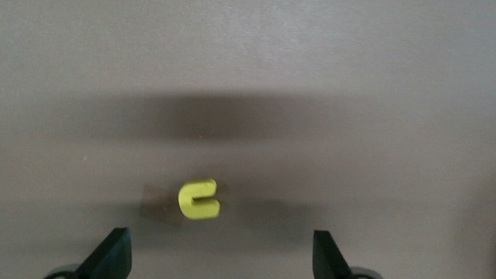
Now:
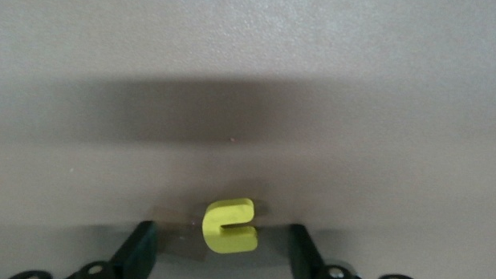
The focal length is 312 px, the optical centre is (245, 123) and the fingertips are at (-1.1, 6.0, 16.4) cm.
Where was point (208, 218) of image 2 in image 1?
[182, 192]
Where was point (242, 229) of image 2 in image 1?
[207, 200]
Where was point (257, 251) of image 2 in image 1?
[220, 218]
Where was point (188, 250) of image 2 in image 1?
[169, 217]
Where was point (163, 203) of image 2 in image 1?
[149, 182]
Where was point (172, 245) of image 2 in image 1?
[158, 214]
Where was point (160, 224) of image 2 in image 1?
[146, 197]
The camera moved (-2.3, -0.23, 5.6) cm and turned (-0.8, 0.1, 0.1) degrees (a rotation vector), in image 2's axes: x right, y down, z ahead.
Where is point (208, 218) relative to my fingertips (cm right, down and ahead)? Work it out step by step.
Match in image 1: (182, 192)
Lens distortion: small
With the camera's turn undone = (182, 192) rotated by (0.8, -0.1, -0.1) degrees = (182, 188)
Disparity in y = 188 - 218 = -30 px
Pixels from centre = 188 - 123 = 65 px
Depth = (focal length * move down - pixels from centre * move ahead) / disparity = (312 * (-0.23) - 65 * 5.6) / (-30) = (-71.76 - 364) / (-30) = -435.76 / (-30) = 14.5 cm
Right of the camera = (x - centre x) * depth / focal length = (208 - 245) * 14.5 / 312 = -1.7 cm
Down from the camera = (y - centre y) * depth / focal length = (218 - 123) * 14.5 / 312 = 4.4 cm
From the fingertips = (right, down, depth) - fingertips = (-1.7, 4.4, 14.5) - (-1.1, 6.0, 16.4) = (-0.6, -1.6, -1.9) cm
Between the fingers? maybe
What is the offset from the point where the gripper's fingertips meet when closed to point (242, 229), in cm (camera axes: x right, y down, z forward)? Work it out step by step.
Match in image 1: (207, 200)
Lens distortion: small
With the camera's turn undone = (207, 200) rotated by (0.8, -0.1, -0.1) degrees = (207, 195)
Disparity in x = 207 - 242 = -35 px
Pixels from centre = 207 - 245 = -38 px
Depth = (focal length * move right - pixels from centre * move ahead) / disparity = (312 * (-2.3) - (-38) * 5.6) / (-35) = (-717.6 - (-212.8)) / (-35) = -504.8 / (-35) = 14.4 cm
Right of the camera = (x - centre x) * depth / focal length = (242 - 245) * 14.4 / 312 = -0.1 cm
Down from the camera = (y - centre y) * depth / focal length = (229 - 123) * 14.4 / 312 = 4.9 cm
From the fingertips = (right, down, depth) - fingertips = (-0.1, 4.9, 14.4) - (-1.1, 6.0, 16.4) = (1.0, -1.1, -2.0) cm
Between the fingers? maybe
